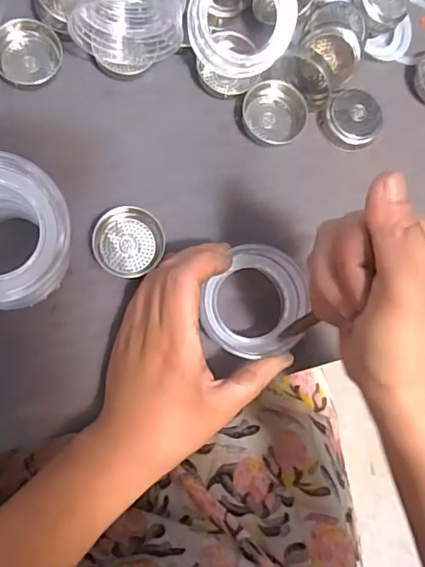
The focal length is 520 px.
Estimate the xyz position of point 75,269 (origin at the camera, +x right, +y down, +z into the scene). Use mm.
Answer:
(-88, -9, 328)

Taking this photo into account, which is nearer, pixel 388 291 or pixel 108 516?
pixel 388 291

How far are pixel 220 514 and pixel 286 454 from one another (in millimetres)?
79

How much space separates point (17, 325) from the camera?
1.015 feet

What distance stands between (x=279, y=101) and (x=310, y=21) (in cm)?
5.8

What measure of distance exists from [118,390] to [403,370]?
15.3cm

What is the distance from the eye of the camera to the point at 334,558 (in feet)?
1.377

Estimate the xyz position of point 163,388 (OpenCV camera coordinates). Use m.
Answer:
(-0.026, 0.055, 0.273)

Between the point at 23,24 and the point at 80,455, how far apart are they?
0.272m

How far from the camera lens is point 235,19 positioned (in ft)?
1.217

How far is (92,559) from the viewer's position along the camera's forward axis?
0.373 metres

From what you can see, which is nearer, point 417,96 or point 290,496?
point 417,96

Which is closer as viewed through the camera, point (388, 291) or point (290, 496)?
point (388, 291)

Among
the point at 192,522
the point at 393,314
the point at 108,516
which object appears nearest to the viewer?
the point at 393,314

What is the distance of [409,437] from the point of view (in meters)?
0.235

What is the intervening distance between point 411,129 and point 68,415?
1.032ft

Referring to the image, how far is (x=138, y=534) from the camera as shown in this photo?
386 millimetres

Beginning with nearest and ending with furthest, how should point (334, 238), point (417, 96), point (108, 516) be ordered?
point (334, 238)
point (108, 516)
point (417, 96)

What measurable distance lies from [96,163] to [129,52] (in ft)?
0.246

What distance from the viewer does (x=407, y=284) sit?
0.209 metres

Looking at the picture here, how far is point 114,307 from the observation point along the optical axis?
0.332 meters

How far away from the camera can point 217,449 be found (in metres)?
0.451

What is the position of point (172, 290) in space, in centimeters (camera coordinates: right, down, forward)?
(-2.2, 0.4, 27.5)
